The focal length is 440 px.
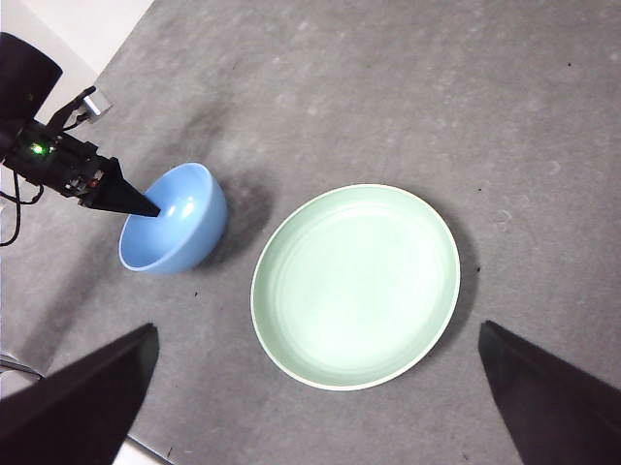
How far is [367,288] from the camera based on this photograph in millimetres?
403

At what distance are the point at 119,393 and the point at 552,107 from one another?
449 mm

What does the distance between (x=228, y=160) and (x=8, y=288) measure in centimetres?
37.3

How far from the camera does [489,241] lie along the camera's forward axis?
38.7cm

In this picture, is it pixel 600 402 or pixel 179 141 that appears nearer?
pixel 600 402

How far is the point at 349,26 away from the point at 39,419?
62.1cm

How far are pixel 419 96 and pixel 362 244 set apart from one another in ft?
0.636

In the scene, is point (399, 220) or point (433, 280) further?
point (399, 220)

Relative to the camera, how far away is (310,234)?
0.452 m

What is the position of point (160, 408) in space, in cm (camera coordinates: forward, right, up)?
(43.6, -15.6, -17.6)

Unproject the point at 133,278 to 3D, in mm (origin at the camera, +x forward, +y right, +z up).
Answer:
(537, -226, -58)

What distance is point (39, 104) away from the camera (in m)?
0.401

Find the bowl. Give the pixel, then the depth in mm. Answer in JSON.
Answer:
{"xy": [179, 223], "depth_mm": 526}

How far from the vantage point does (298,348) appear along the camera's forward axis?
39.9cm

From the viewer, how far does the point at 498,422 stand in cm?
32.0

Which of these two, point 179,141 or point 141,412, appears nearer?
point 141,412

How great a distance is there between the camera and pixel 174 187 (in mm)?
518

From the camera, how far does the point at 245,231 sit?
1.646ft

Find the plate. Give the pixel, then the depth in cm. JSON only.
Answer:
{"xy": [356, 285], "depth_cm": 40.9}
